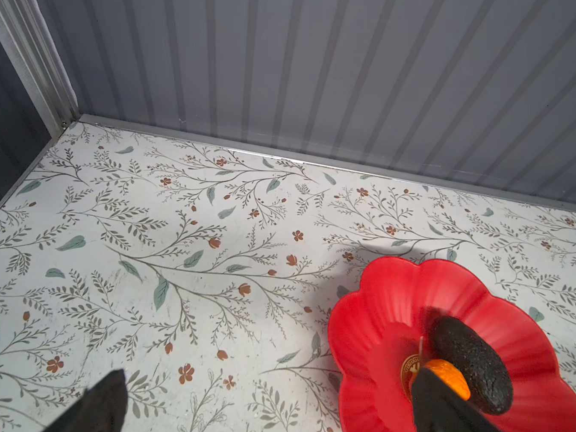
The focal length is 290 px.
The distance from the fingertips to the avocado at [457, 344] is thirty centimetres.
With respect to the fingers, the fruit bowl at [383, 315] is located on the right.
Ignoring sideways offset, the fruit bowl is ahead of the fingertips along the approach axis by twenty centimetres.
